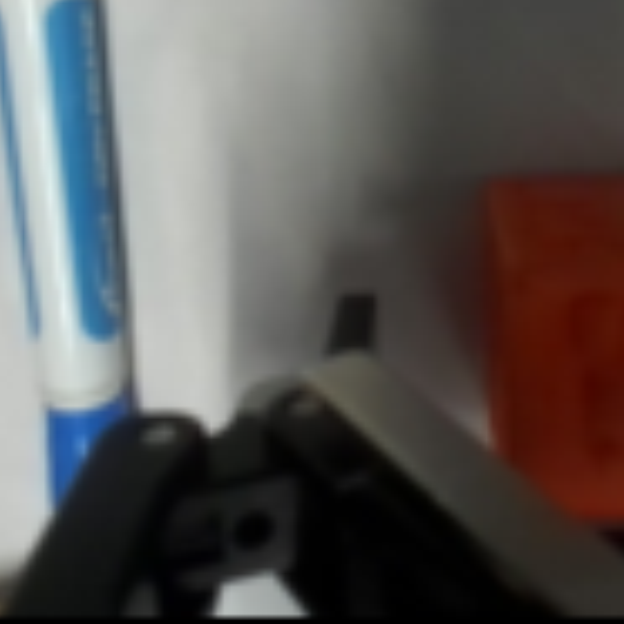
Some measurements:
Is the spot at pixel 238,191 more distant from the camera than 4.3 in? Answer: yes
The spot at pixel 379,412 is how far from the camera? Answer: 4.0 in
does the spot at pixel 191,171 sit further than 16 in away from the lens Answer: no
What's the camera's distance to the spot at pixel 83,211? Answer: 6.5 in
nearer the camera? the spot at pixel 332,426 or the spot at pixel 144,298 Answer: the spot at pixel 332,426
